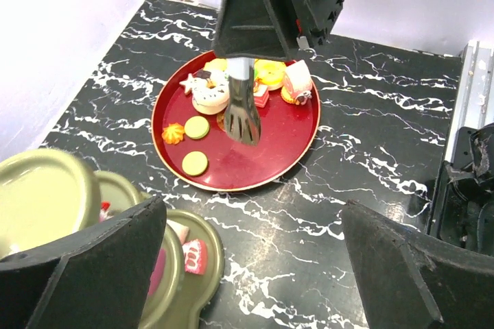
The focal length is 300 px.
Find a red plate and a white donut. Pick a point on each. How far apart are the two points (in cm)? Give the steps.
Red plate: pixel (245, 166), depth ≈ 50.8 cm
White donut: pixel (208, 95), depth ≈ 49.8 cm
Difference across the image ≈ 13.3 cm
Depth difference = 50.8 - 49.8 = 1.0 cm
Distance = √(difference across the image² + depth difference²) = √(13.3² + 1.0²) = 13.3 cm
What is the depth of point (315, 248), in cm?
44.6
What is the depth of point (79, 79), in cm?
62.6
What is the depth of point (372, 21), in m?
0.571
